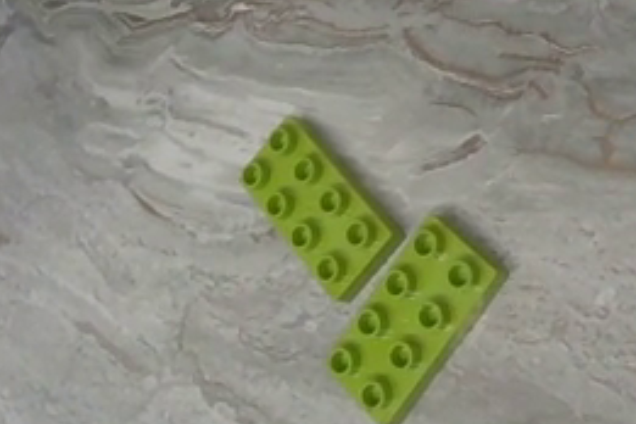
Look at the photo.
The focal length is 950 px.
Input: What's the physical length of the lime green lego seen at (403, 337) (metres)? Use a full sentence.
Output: Based on the photo, the length of the lime green lego seen at (403, 337) is estimated at 0.061 m.
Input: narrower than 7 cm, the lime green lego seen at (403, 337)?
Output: Yes.
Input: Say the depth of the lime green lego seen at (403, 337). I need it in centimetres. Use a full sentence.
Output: The range from the camera to the lime green lego seen at (403, 337) is 30.6 cm.
